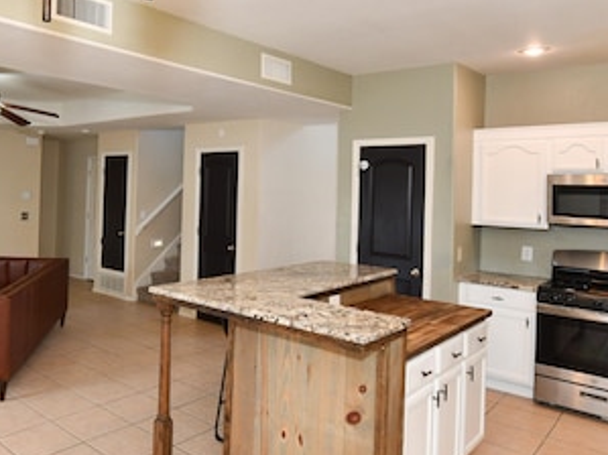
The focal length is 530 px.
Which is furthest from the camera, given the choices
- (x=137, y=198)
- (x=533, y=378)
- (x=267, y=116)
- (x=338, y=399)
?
(x=137, y=198)

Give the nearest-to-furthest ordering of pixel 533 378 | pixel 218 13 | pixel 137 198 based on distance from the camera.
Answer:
pixel 218 13 → pixel 533 378 → pixel 137 198

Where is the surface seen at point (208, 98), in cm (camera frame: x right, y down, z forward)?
(-79, -106, 420)

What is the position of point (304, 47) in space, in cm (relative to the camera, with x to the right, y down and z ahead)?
(-3, -132, 390)

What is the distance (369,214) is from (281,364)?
2.74m

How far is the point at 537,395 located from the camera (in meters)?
4.37

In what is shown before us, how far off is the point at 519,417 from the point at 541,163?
1.83 meters

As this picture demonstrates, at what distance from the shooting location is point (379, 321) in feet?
7.50

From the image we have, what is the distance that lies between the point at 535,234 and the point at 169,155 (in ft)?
14.1

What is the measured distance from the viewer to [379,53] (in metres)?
4.15

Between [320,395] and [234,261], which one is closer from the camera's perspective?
[320,395]

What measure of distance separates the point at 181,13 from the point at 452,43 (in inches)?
75.2

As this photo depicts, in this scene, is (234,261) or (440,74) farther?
(234,261)

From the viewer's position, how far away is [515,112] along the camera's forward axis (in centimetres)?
483

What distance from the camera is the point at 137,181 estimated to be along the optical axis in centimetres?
659

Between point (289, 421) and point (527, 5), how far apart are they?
2.49 m

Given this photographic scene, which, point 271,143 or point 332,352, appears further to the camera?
point 271,143

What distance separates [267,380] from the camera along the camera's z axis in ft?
8.01

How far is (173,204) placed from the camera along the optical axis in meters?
7.09

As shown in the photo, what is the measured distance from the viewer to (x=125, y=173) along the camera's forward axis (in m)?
6.86

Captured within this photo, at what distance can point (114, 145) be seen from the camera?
22.3 feet

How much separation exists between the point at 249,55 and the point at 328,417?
8.03 ft

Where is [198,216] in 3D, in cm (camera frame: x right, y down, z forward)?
(-124, -13, 598)
